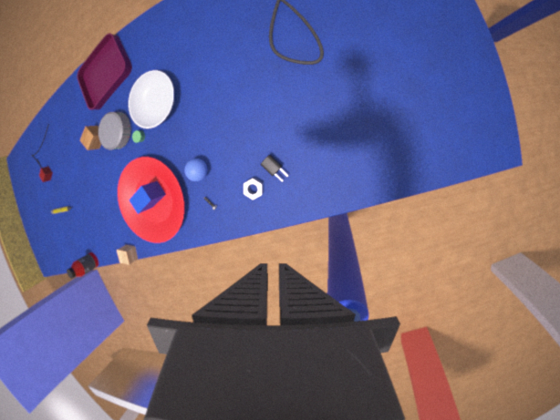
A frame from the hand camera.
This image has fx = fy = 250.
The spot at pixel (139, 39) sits 42 centimeters from the camera.
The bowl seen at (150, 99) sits 45 centimeters from the camera.
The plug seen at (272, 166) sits 42 centimeters from the camera.
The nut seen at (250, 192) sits 45 centimeters from the camera.
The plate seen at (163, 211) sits 51 centimeters from the camera.
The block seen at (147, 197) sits 44 centimeters from the camera.
